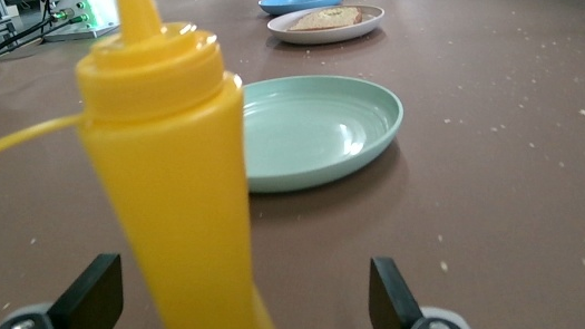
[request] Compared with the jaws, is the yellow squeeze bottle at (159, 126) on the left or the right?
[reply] left
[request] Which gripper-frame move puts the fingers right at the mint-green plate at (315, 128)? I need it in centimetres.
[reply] right: 4.7, then up: 1.6, then forward: 22.5
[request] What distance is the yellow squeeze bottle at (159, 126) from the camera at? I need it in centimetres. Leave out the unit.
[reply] 10.2
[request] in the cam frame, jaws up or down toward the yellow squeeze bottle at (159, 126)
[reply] up
